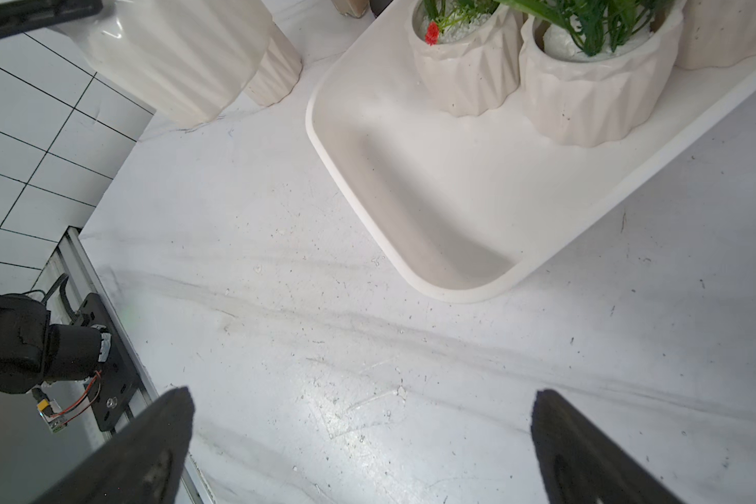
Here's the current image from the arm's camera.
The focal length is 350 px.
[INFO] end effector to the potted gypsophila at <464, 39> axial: 0.223 metres
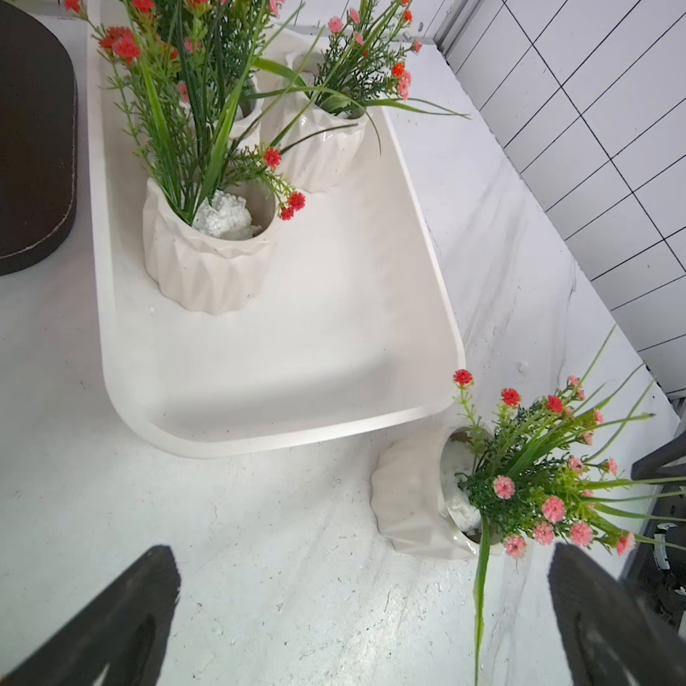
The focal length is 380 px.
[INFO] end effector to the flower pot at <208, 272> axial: 0.184 metres
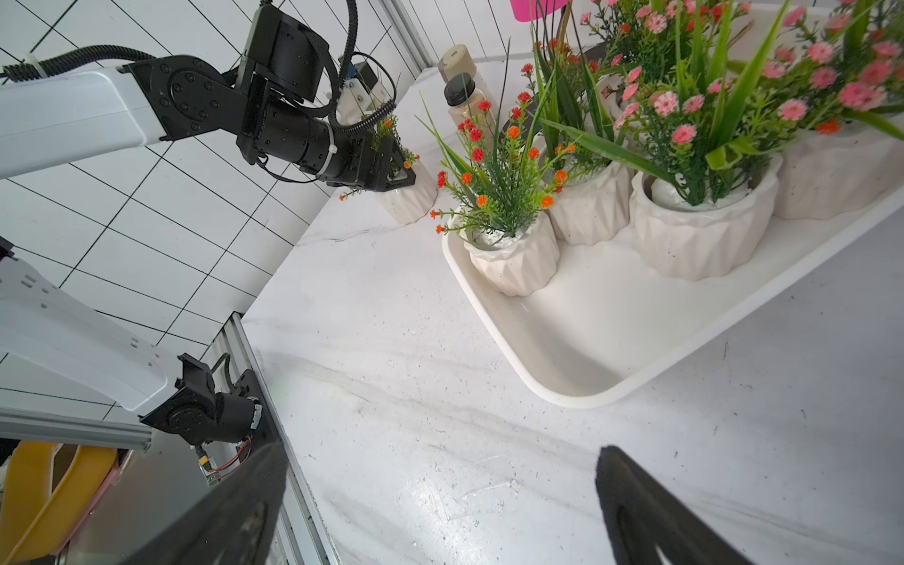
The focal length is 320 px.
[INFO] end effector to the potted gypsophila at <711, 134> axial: 0.148 metres
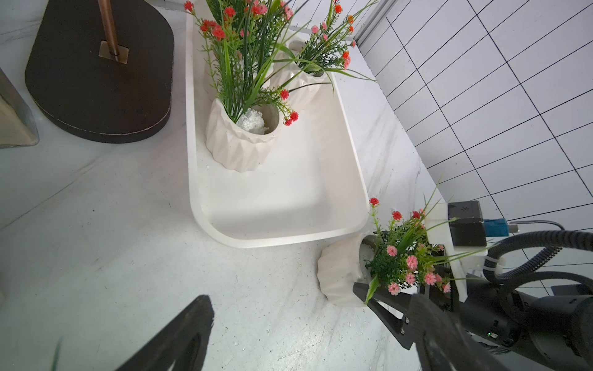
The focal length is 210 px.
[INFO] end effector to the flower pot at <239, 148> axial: 0.187 metres
